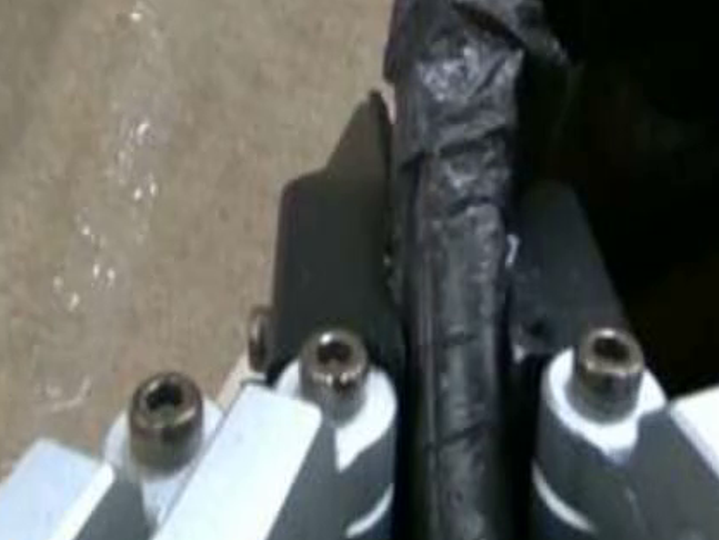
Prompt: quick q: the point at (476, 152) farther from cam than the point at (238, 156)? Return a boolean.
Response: False

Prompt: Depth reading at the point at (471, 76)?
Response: 10.0cm

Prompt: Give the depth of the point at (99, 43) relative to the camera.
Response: 62.4cm

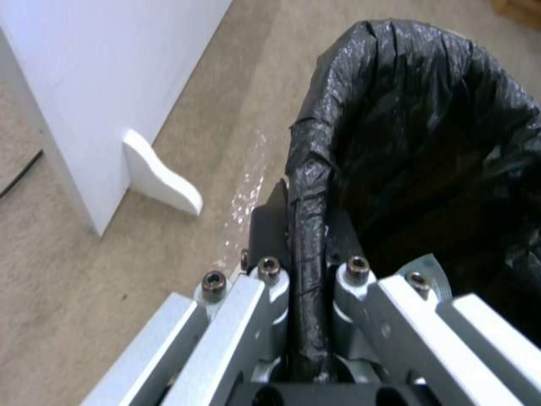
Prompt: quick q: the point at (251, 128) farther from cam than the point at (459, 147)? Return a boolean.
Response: True

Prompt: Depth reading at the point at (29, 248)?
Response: 44.7cm

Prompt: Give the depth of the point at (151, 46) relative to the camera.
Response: 47.2cm

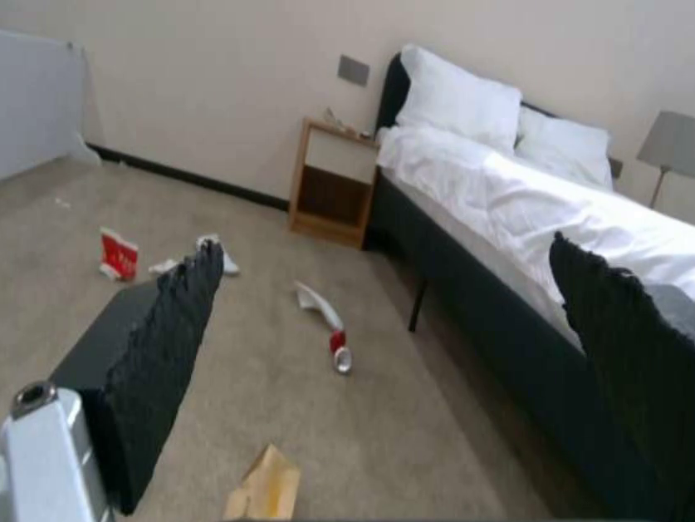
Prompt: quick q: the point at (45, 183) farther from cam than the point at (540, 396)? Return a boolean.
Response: True

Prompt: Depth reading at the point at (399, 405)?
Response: 112.4cm

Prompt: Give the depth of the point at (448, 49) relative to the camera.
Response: 235.9cm

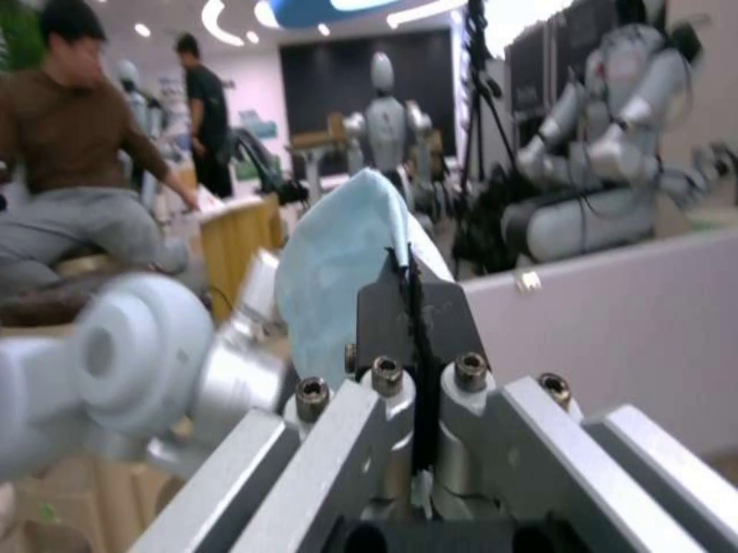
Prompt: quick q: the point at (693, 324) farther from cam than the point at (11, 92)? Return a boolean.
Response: False

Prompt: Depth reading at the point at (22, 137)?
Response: 145.0cm

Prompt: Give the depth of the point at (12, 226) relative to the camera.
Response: 138.9cm

